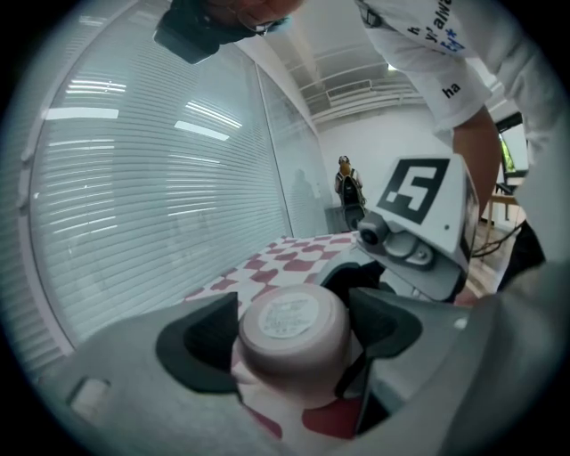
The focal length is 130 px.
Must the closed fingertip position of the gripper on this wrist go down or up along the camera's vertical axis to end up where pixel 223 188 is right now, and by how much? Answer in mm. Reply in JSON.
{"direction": "up", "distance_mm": 215}

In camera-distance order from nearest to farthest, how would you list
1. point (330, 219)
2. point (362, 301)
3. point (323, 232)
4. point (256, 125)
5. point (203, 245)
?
point (362, 301) < point (203, 245) < point (256, 125) < point (323, 232) < point (330, 219)

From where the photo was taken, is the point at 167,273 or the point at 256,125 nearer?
the point at 167,273

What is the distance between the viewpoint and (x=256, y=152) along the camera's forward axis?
0.730 meters

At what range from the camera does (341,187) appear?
2.178 meters

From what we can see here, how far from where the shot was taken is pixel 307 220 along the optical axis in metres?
1.380

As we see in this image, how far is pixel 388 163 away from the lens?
2.715 meters

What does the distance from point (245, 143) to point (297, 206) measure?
0.672 metres

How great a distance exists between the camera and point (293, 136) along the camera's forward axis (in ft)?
4.475

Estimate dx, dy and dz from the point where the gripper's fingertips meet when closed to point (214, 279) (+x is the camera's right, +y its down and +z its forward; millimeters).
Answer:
(-266, 123, 294)

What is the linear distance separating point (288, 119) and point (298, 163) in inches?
21.73

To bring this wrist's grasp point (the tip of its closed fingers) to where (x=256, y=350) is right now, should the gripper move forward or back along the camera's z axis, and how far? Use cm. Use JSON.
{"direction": "back", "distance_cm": 4.7}

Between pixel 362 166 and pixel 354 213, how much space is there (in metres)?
1.590

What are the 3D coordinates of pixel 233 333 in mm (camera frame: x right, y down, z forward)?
(-39, 73, 74)

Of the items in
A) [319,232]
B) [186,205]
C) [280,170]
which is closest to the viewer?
[186,205]

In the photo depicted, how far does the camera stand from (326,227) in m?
2.159

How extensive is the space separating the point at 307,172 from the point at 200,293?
1694 mm

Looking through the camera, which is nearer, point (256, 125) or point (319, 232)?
point (256, 125)

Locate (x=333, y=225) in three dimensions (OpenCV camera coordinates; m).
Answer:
(0.913, -0.031, 2.752)

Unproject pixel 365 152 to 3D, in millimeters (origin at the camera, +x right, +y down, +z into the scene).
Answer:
(1874, -1860, 2837)

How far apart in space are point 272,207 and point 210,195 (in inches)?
16.59

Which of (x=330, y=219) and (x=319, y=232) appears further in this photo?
(x=330, y=219)

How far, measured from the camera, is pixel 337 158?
3034 millimetres

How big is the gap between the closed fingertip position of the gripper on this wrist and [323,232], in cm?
190.2

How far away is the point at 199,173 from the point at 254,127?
55.3 cm

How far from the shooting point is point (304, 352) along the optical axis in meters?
0.058

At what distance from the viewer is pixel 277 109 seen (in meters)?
1.070
